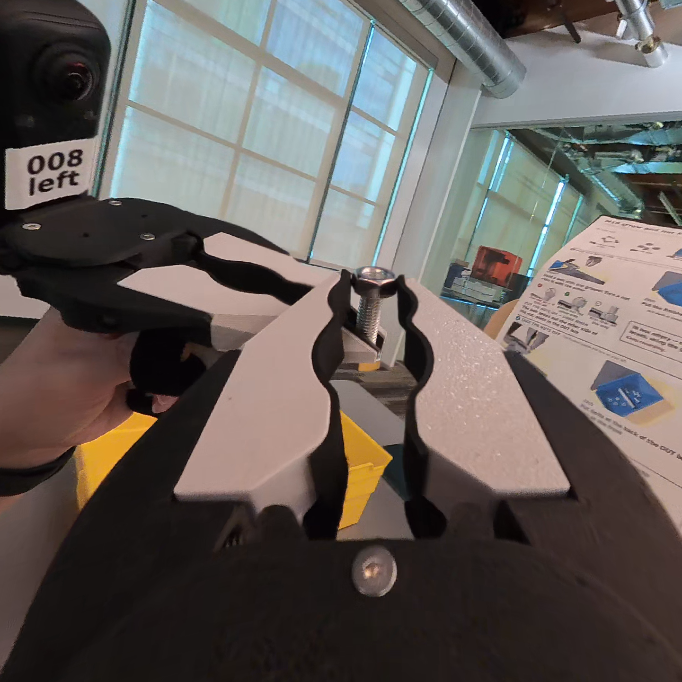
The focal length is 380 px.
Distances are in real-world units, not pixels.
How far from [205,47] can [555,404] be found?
10.428ft

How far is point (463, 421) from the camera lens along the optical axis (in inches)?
2.93

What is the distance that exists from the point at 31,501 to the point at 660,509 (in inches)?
21.37

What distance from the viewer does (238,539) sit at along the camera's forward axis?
67 mm

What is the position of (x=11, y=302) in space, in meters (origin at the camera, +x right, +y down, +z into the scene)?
(-1.875, -0.248, 2.400)

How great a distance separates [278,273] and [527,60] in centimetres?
389.9

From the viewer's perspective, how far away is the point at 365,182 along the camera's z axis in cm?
339.9

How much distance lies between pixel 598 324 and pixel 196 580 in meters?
0.534

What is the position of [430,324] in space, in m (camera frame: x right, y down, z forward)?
(0.025, -0.005, 0.100)

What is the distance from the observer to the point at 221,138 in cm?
268.4

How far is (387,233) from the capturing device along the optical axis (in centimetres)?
366.6

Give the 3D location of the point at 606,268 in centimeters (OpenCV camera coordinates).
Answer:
(36.9, -10.2, 48.4)

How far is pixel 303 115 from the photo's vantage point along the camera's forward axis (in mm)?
2896

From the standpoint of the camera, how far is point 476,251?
14.801 feet

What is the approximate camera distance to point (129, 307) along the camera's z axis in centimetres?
14.3

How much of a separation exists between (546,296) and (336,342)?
509 millimetres

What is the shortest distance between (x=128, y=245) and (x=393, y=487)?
1.791ft

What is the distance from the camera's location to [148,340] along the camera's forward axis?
16.4cm
